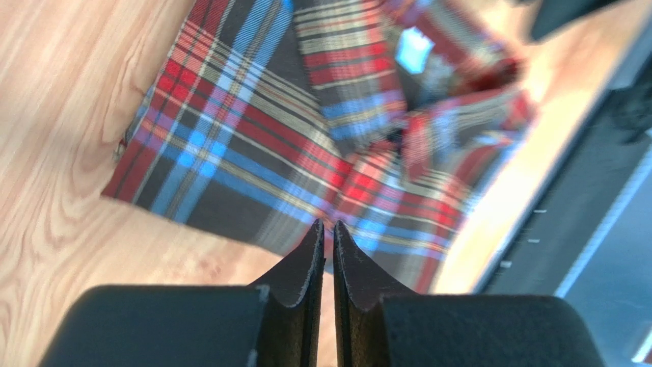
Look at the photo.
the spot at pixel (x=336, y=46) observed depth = 8.6 in.
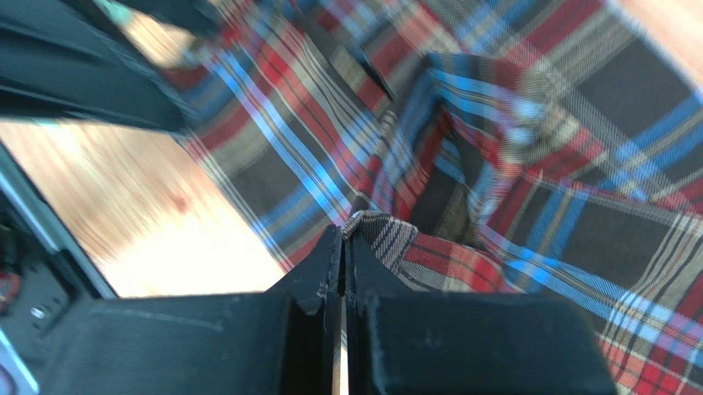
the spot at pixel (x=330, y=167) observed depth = 9.9 in.
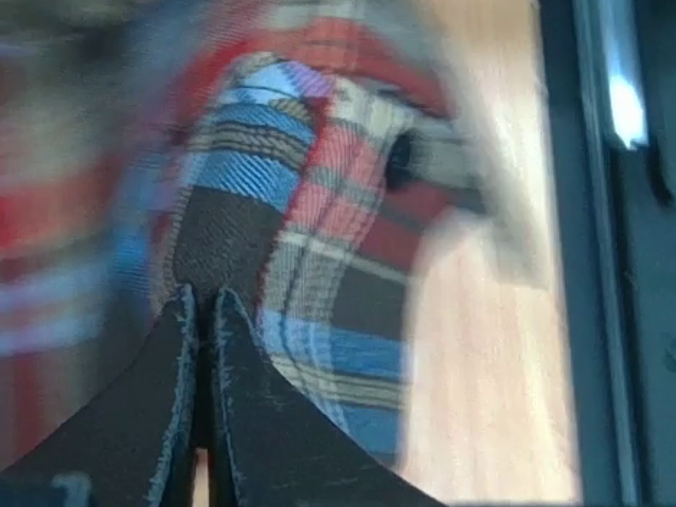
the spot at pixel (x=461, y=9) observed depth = 13.5 in.
